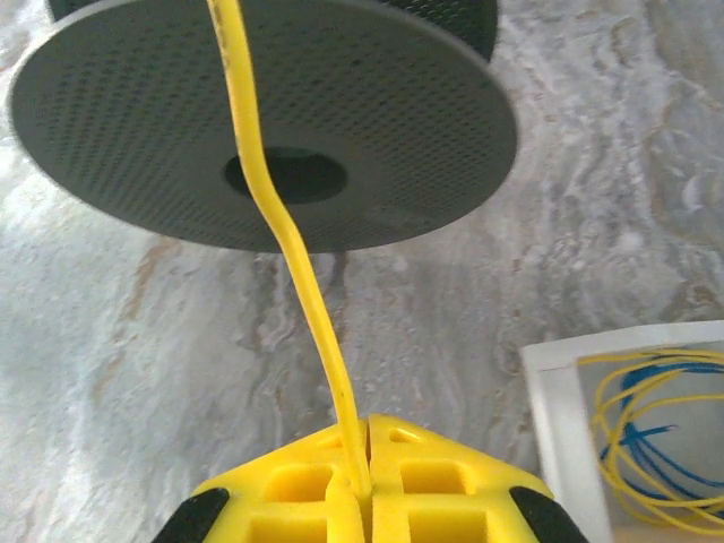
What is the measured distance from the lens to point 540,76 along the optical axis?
0.352 meters

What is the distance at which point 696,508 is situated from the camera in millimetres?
241

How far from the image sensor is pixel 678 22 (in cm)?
38.2

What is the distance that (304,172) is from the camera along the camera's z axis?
8.28 inches

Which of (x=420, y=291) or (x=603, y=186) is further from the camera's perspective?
(x=603, y=186)

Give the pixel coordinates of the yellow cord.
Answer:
(301, 270)

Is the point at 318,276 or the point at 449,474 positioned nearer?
the point at 449,474

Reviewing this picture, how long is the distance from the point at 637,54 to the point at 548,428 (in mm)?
322

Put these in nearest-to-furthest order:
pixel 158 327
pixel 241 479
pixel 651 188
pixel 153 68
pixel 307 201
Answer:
pixel 241 479 < pixel 153 68 < pixel 307 201 < pixel 158 327 < pixel 651 188

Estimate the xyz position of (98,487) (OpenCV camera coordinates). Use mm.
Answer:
(-150, 122, 248)

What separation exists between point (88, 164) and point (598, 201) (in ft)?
1.057

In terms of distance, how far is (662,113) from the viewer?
1.160 feet

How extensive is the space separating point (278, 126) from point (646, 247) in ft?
0.957

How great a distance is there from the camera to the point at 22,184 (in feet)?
0.956

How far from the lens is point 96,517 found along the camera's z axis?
0.244 m

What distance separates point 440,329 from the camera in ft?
0.950

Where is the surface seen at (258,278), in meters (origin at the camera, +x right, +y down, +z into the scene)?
(-0.068, 0.004, 0.288)

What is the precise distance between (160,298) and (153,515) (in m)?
0.126
